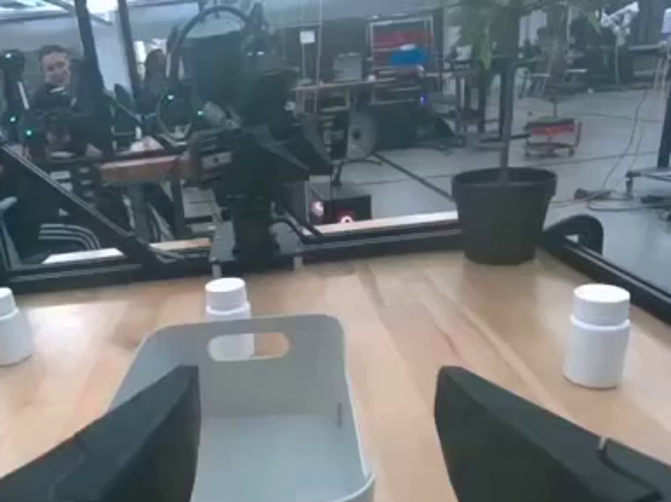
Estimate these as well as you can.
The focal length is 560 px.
### Please tell me how long the bottle at <598, 332> is.
Roughly 3.1 inches at its longest.

### Estimate depth: the basket.
14.2 inches or so.

### Estimate the real-world distance between the basket at <258, 488> and the bottle at <598, 332>.
About 10.6 inches apart.

